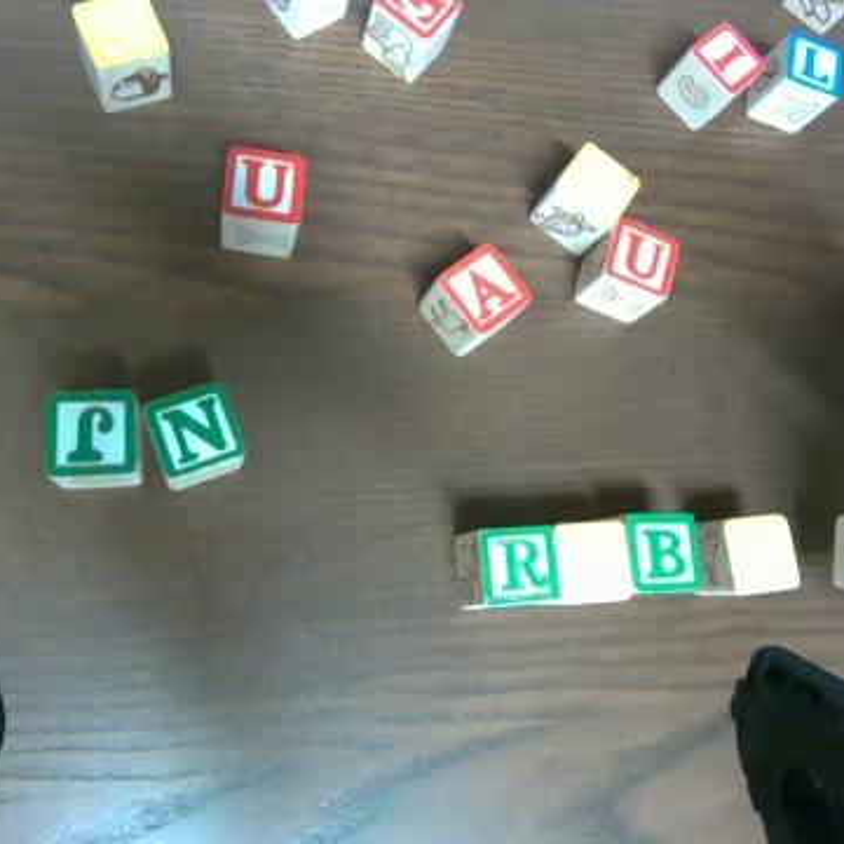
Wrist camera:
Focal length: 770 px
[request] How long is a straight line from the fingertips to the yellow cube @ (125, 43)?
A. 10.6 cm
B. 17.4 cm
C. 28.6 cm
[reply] C
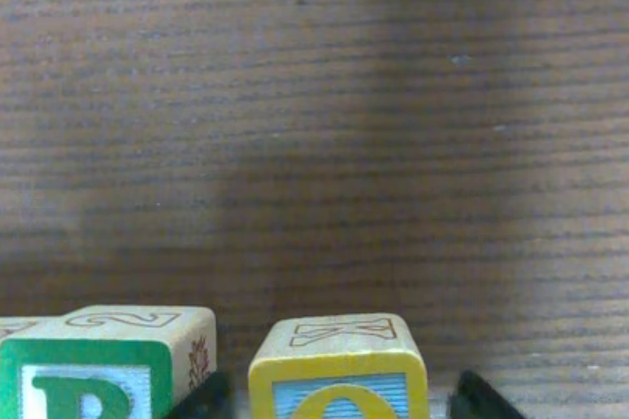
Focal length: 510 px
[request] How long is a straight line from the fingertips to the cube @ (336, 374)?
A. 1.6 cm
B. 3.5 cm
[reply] A
